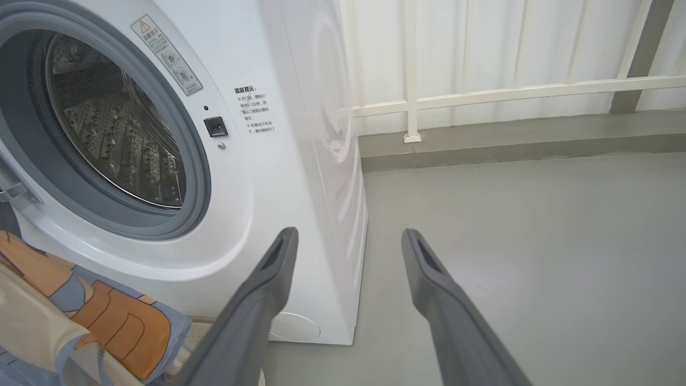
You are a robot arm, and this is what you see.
The range from the camera to point (371, 140) is 1201 millimeters.
The range from the camera to point (511, 230) is 700 millimeters.
The range from the camera to point (113, 243) is 451 millimeters.
The range from the camera to point (538, 65) is 957 millimeters.
The range from the camera to point (440, 191) is 907 millimeters.
